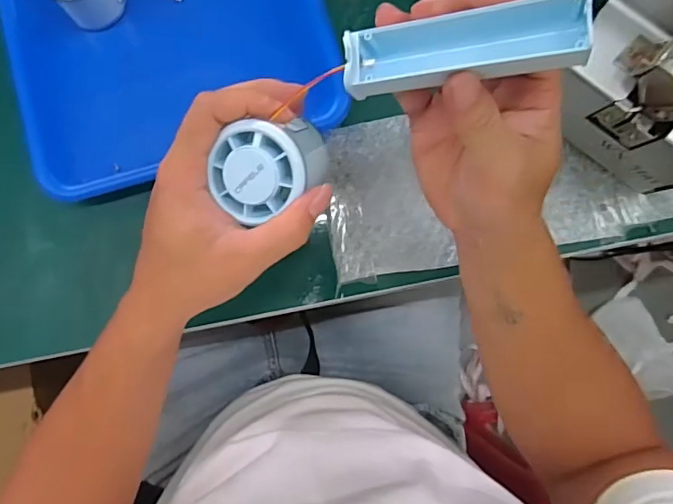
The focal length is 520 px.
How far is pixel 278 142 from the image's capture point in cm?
26.1

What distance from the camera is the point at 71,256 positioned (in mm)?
397

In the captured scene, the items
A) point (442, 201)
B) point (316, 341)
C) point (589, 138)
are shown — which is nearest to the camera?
point (442, 201)

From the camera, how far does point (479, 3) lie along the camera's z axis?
0.23m

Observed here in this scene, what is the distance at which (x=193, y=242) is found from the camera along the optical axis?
10.35 inches

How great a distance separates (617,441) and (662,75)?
23.8 centimetres

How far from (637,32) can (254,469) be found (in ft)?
1.28

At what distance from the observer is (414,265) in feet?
1.37

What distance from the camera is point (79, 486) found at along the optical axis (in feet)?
1.06

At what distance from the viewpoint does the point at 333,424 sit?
0.41m

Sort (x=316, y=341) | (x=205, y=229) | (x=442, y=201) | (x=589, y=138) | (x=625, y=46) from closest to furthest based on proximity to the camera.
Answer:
(x=205, y=229), (x=442, y=201), (x=625, y=46), (x=589, y=138), (x=316, y=341)

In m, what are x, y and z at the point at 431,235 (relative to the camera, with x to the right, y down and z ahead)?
(0.069, -0.014, 0.418)

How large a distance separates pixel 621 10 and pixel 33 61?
16.75 inches

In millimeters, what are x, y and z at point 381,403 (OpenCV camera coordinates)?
(33, 126, 459)

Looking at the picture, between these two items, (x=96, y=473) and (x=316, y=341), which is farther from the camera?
(x=316, y=341)

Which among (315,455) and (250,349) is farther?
(250,349)

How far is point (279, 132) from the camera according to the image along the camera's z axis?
0.26 m

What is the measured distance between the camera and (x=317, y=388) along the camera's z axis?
474mm

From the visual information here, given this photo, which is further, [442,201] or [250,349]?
[250,349]

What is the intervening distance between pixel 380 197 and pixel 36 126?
0.28 metres

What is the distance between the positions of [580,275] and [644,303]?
13.2cm

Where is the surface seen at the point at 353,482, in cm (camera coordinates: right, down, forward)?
(0.8, 15.3, 36.4)

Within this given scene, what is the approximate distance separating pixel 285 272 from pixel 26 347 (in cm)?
21.7
